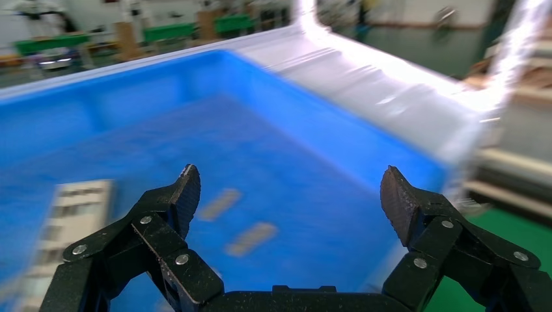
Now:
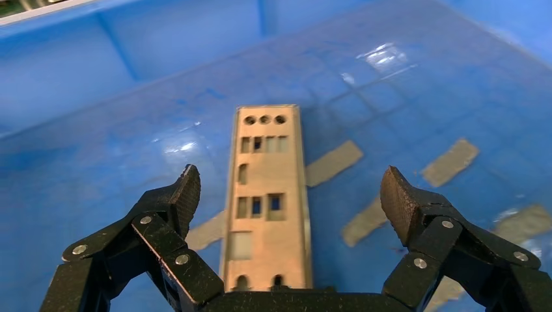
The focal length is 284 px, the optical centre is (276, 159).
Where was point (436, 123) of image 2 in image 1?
[217, 180]
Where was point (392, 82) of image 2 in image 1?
[192, 156]
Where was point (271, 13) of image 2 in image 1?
[100, 117]
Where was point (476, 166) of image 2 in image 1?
[237, 204]
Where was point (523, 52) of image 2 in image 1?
[281, 129]
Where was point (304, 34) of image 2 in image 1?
[133, 128]
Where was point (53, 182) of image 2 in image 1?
out of view
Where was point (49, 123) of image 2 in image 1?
out of view
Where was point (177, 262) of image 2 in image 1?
on the gripper
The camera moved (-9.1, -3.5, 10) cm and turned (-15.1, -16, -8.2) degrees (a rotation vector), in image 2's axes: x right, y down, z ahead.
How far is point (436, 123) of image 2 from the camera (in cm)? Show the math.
Same point in image 1: (217, 180)
Lens distortion: small
Without the rotation = (217, 180) rotated by (15.1, 16, 8.2) degrees = (300, 102)
Parallax in x = 300 - 436 = -136 px
Pixels from centre = 300 - 276 = 24 px
Depth = (focal length · move right - pixels from centre · move ahead) / parallax = (284 · (-9.1) - 24 · 10) / (-136) = (-2584.4 - 240) / (-136) = -2824.4 / (-136) = 20.8 cm
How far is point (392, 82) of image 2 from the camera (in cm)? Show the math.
Same point in image 1: (192, 156)
Lens distortion: small
Without the rotation = (192, 156) rotated by (15.1, 16, 8.2) degrees = (279, 74)
Parallax in x = 279 - 392 = -113 px
Pixels from centre = 279 - 276 = 3 px
Depth = (focal length · move right - pixels from centre · move ahead) / parallax = (284 · (-9.1) - 3 · 10) / (-113) = (-2584.4 - 30) / (-113) = -2614.4 / (-113) = 23.1 cm
